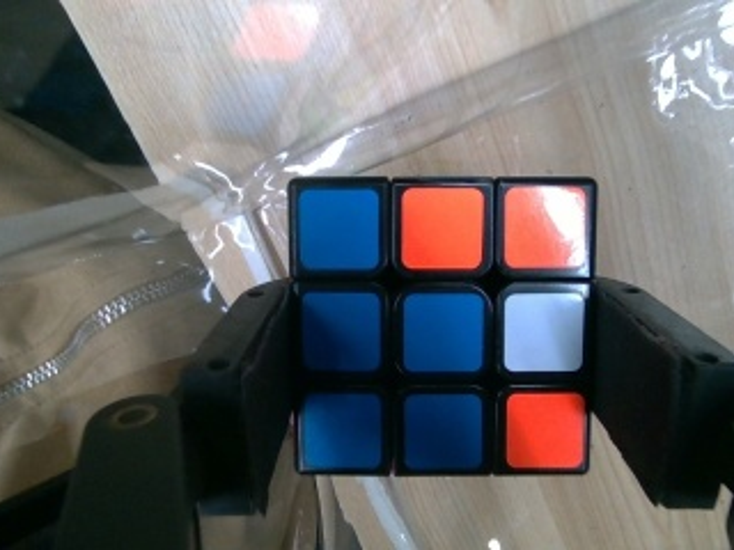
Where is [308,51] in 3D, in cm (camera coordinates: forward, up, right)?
(15.5, 6.9, -1.8)

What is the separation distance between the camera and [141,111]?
17.1 centimetres

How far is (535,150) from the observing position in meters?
0.15

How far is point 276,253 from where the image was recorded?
17.7 centimetres

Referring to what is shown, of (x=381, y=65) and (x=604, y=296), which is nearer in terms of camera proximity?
(x=604, y=296)

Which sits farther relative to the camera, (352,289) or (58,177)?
(58,177)

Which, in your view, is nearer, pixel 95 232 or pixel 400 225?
pixel 400 225

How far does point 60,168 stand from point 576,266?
7.72 inches

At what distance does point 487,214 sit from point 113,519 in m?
0.07

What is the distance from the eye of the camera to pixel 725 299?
0.15 m

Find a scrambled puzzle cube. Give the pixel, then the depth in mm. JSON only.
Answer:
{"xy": [441, 328], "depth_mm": 92}

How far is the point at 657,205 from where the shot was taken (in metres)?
0.15

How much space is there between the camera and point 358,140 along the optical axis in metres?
0.16

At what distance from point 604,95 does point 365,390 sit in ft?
0.37

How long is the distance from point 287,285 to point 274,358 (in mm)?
19

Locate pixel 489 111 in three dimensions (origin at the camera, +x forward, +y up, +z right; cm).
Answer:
(14.9, 5.0, 3.7)

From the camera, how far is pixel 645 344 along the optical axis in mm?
74

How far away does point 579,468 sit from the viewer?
0.09m
